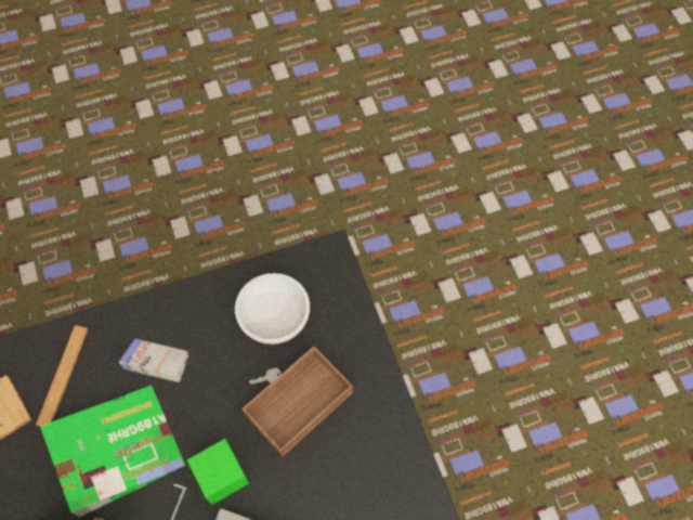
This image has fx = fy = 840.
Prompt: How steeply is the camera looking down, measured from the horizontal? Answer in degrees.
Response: Around 65°

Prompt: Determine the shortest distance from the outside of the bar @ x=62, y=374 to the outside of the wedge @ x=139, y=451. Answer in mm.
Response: Around 6 mm

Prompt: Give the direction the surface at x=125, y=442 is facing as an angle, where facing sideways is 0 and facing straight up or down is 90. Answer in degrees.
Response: Around 76°

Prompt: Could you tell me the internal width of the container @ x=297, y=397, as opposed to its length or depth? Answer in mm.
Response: Around 73 mm

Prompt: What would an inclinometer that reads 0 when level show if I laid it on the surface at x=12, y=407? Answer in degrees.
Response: Around 0°

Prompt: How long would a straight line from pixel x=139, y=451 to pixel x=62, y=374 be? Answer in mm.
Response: Around 161 mm

